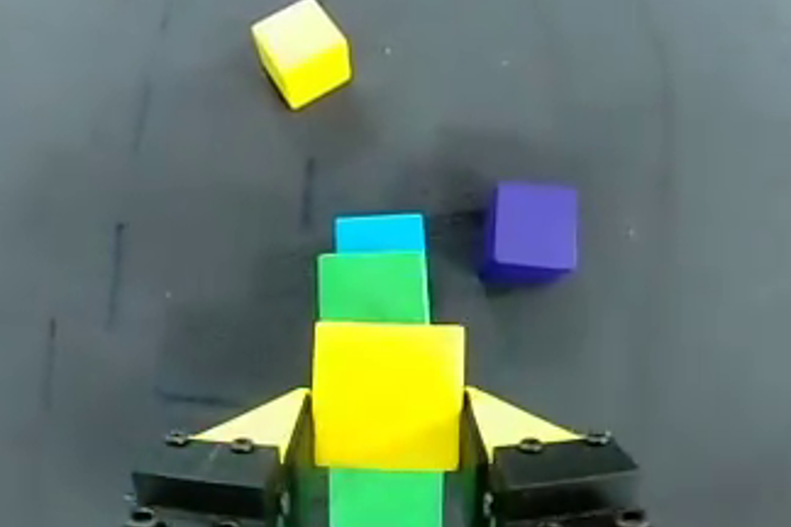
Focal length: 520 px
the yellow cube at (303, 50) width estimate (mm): 33
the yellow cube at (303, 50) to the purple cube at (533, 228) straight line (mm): 113
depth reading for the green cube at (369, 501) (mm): 120
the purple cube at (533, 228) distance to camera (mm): 176
